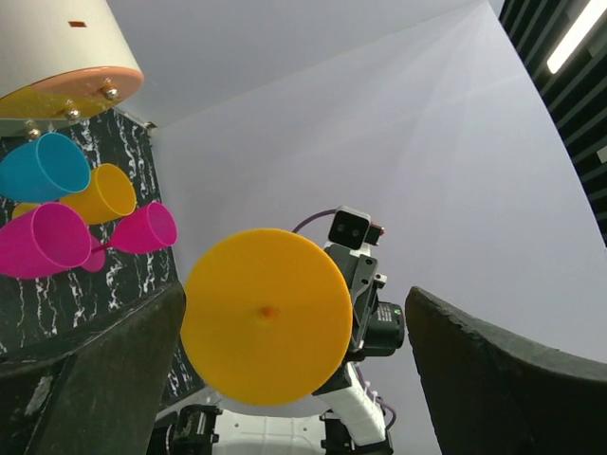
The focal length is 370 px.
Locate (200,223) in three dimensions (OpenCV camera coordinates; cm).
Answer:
(-26.0, -1.9, 101.0)

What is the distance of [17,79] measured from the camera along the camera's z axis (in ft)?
1.460

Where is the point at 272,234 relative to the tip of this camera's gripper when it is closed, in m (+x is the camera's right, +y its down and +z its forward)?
(-0.007, -0.017, -0.018)

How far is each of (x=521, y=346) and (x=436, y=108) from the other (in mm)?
907

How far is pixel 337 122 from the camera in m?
0.943

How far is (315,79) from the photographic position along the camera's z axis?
0.977 m

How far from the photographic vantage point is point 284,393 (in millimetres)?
130

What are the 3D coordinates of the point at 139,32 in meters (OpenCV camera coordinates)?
(-0.336, -0.423, 0.789)

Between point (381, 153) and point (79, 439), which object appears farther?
point (381, 153)

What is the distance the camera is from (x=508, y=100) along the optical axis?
0.837 meters

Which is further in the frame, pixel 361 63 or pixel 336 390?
pixel 361 63

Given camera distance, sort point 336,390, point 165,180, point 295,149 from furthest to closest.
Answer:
point 165,180, point 295,149, point 336,390

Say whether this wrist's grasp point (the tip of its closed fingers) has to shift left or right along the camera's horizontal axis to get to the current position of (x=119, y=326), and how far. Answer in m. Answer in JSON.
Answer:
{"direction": "left", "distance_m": 0.040}

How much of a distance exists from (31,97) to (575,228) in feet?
3.233

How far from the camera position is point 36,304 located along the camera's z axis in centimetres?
55.4

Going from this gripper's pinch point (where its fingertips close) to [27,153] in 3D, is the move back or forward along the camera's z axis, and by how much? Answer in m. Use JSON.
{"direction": "forward", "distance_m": 0.293}

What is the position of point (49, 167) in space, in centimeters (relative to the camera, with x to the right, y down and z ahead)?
(-34.0, -8.6, 50.7)

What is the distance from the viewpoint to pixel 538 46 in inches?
127.20

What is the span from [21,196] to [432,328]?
1.827 ft

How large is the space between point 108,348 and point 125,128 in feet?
3.235

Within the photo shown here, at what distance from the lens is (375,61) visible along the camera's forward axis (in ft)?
3.064

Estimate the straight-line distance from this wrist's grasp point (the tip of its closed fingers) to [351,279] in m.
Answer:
0.232

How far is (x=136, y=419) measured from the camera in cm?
8.7

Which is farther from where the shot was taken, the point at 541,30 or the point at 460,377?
the point at 541,30

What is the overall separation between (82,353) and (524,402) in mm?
74

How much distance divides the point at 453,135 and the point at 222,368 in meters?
0.868

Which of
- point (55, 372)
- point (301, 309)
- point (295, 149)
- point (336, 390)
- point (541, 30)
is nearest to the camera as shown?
point (55, 372)
